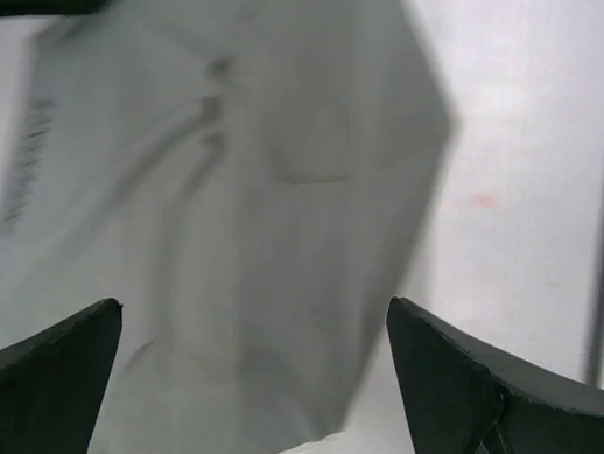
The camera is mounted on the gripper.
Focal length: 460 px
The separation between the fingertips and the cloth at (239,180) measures 8.0 centimetres.
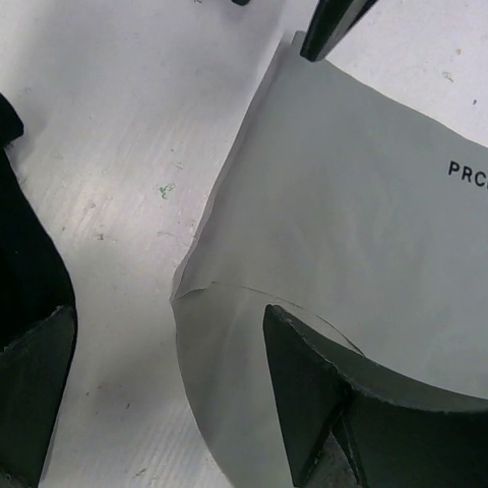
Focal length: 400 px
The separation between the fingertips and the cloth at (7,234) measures 6.5 centimetres.
